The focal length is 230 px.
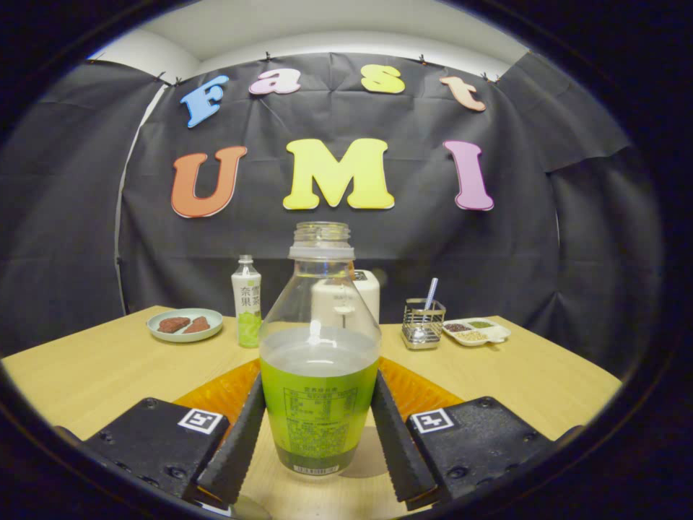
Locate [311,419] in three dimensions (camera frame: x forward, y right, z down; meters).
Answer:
(0.090, -0.015, 0.092)

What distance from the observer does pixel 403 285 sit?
0.688m

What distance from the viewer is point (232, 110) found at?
0.656 meters

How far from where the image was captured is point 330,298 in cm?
10.9

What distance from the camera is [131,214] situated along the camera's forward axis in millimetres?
615

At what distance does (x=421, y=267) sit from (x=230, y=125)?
0.903 metres

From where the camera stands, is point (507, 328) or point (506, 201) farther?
point (506, 201)

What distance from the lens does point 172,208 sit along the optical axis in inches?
25.39

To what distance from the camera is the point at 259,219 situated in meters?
0.668

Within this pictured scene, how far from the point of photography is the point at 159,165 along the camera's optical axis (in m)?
0.633

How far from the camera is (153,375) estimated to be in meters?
0.239

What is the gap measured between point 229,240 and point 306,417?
688mm

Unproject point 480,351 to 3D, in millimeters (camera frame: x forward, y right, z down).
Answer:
(401, 295, 219)

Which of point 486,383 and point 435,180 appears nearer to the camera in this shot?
point 486,383

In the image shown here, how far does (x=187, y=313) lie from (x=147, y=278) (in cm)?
32.4

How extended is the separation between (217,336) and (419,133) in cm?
95.3

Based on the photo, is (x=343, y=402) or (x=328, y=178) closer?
(x=343, y=402)

